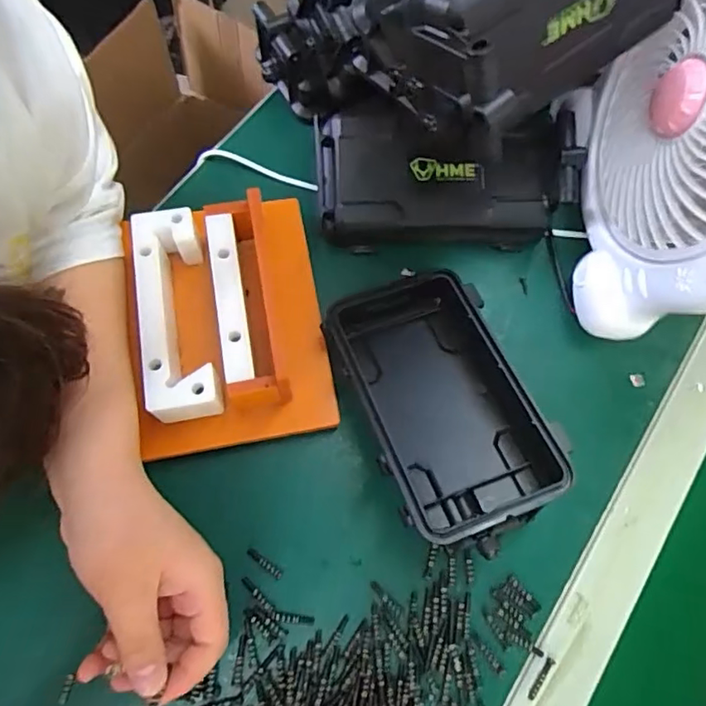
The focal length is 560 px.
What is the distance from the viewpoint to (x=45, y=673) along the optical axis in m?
0.321

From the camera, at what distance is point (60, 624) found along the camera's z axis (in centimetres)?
33.5

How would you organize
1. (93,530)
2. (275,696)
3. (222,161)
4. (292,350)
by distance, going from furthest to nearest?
(222,161) > (292,350) > (275,696) > (93,530)

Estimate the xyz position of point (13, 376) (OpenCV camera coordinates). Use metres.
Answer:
(-0.145, 0.010, 0.238)

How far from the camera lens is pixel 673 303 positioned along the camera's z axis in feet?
1.077

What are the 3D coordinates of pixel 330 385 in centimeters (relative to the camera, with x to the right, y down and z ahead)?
(-1.6, 2.2, 37.8)

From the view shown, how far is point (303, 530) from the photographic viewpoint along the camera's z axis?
1.171ft

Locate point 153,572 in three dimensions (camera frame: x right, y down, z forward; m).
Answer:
(-0.100, 0.110, 0.279)

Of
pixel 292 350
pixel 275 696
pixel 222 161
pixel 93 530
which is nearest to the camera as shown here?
pixel 93 530

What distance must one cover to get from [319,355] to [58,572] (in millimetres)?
214

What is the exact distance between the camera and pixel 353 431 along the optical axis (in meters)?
0.377

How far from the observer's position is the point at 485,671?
0.333 metres

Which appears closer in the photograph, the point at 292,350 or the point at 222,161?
the point at 292,350

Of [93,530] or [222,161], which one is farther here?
[222,161]

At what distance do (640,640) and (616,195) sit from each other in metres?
0.394

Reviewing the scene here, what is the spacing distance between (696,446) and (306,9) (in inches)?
17.01

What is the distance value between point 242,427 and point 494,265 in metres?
0.226

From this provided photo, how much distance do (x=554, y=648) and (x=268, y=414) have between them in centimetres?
23.0

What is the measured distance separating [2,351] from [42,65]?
11.9 cm

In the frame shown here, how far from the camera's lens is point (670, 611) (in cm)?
50.8

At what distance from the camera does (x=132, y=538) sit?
0.925 ft

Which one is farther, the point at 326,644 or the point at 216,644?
the point at 326,644

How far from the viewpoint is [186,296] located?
15.43 inches
